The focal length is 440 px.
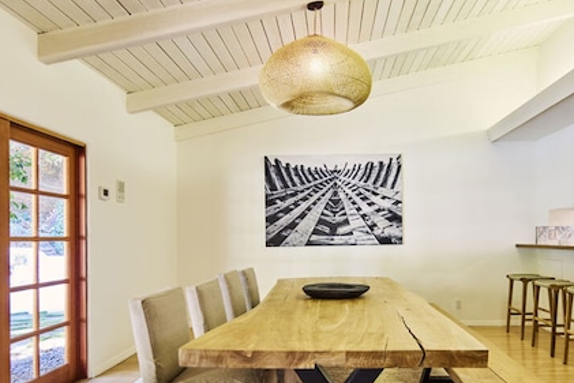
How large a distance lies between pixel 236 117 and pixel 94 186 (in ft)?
6.99

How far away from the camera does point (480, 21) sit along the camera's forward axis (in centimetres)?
405

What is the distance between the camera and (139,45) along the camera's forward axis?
3.16 metres

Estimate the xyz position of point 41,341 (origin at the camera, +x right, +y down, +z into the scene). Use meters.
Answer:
(-1.74, 1.07, 3.19)

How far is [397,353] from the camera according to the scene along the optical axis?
1.48 metres

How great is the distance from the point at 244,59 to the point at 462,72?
2.82 metres

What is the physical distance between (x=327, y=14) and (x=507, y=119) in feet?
7.91

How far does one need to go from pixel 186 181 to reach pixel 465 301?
12.1 feet

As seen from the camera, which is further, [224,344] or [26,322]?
[26,322]

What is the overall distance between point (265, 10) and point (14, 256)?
90.8 inches

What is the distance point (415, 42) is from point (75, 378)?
4075 mm

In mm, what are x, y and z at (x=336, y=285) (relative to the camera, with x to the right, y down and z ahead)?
(351, 666, 3055)

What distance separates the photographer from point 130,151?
4406mm

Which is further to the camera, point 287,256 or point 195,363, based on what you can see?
point 287,256

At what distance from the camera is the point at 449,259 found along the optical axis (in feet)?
16.8

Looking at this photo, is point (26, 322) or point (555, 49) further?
point (555, 49)

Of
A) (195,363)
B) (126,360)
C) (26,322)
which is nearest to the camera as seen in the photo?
(195,363)

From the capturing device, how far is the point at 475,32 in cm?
405

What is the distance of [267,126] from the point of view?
5479 millimetres

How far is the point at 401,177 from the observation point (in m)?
5.26

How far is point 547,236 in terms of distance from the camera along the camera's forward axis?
16.0ft

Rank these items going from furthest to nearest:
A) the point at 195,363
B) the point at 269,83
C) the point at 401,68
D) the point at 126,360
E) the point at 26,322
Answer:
the point at 401,68 > the point at 126,360 > the point at 26,322 > the point at 269,83 > the point at 195,363

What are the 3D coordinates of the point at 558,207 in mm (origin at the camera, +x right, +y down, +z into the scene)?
(3036, 185, 4731)
